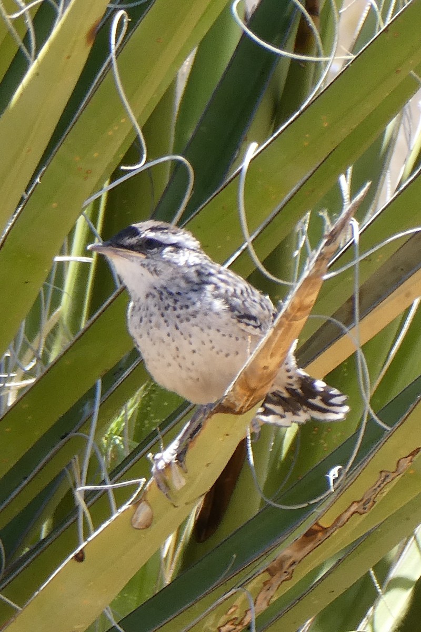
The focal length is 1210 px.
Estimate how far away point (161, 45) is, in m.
0.372
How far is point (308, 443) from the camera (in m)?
0.491
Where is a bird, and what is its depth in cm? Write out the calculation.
Position in the image: (206, 338)
Edges: (133, 225), (262, 422)
Apparent size = sqrt((262 - 133)^2 + (422 - 225)^2) = 235 px
Real size: about 9.0 cm
Depth = focal length * real size / apparent size = 1210 * 9.0 / 235 = 46.3 cm
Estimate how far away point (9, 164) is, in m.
0.360
